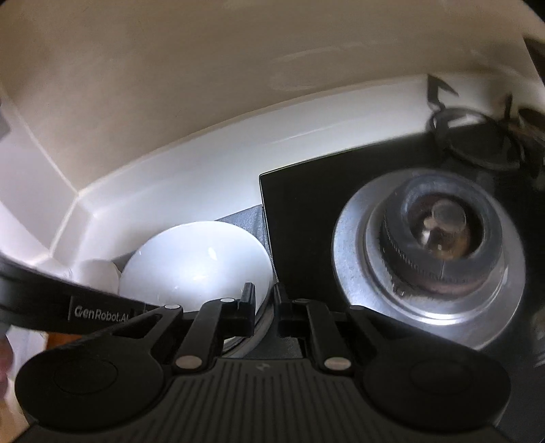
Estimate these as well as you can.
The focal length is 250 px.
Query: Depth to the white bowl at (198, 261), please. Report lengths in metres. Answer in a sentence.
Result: Looking through the camera, the white bowl at (198, 261) is about 0.188 m away.
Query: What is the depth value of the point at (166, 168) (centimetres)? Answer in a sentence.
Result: The point at (166, 168) sits 38.4 cm from the camera.
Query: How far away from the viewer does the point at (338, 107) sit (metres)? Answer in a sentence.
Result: Seen from the camera, the point at (338, 107) lies at a depth of 0.341 m.
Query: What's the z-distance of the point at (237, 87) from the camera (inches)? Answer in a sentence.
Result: From where the picture was taken, the point at (237, 87) is about 12.4 in away.
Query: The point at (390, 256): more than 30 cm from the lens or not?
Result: no
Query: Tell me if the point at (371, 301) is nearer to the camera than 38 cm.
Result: yes
